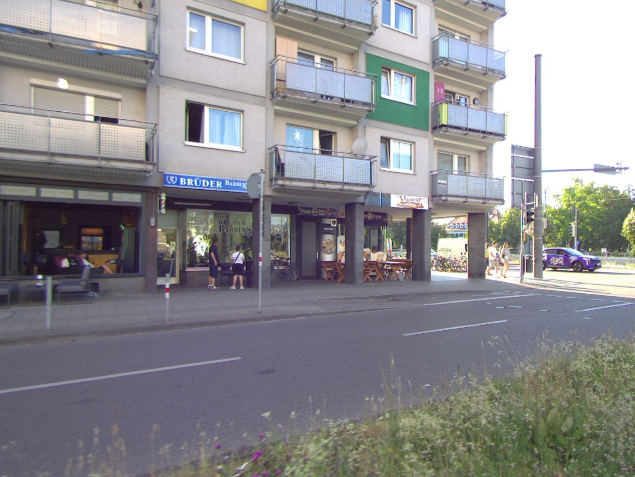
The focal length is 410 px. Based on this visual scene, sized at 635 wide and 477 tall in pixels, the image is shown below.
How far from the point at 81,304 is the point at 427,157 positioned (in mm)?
13716

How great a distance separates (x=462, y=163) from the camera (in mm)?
19749

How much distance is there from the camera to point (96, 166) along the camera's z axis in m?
11.7

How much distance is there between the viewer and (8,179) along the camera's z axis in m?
11.4

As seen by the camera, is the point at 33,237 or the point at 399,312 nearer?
the point at 399,312

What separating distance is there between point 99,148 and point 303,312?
673cm

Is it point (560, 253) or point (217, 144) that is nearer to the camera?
point (217, 144)

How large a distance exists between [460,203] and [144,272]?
43.9 feet

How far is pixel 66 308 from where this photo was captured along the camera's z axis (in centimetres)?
971

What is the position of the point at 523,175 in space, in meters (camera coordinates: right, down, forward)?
(11.31, -3.32, 21.95)

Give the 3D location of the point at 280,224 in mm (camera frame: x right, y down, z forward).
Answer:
(-1541, -569, 17769)

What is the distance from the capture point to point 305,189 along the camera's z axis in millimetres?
14973

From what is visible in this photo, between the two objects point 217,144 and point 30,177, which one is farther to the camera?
point 217,144

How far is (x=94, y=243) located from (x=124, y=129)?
8.80 m

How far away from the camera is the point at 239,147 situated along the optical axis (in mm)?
13814

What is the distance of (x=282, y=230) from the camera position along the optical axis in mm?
18283

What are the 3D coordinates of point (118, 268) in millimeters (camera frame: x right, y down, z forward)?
(-7054, 1022, 15356)

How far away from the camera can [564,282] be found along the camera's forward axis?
17.0m

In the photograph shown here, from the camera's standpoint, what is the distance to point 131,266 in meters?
13.3

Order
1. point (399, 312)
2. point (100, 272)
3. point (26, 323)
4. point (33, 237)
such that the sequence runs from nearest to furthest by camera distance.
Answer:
point (26, 323), point (399, 312), point (100, 272), point (33, 237)

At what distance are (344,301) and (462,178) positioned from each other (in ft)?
31.1

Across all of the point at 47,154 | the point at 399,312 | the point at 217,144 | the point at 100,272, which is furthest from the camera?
the point at 217,144

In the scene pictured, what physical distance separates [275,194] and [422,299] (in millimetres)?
6547
